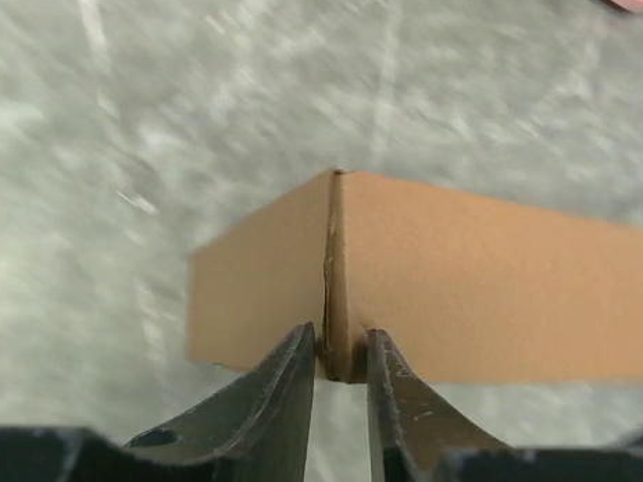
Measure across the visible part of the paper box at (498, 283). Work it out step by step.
Real span ≈ 6.3 cm
Opposite edges: (493, 382), (503, 202)
Span in pixels = √((503 - 493)² + (382 - 202)²) = 180 px
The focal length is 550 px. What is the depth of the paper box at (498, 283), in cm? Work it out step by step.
Depth = focal length × real span / span in pixels = 550 × 6.3 / 180 = 19.2 cm
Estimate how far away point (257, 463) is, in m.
0.068
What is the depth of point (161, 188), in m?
0.302
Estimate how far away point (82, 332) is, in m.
0.276
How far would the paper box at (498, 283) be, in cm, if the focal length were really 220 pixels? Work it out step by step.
Depth = focal length × real span / span in pixels = 220 × 6.3 / 180 = 7.7 cm
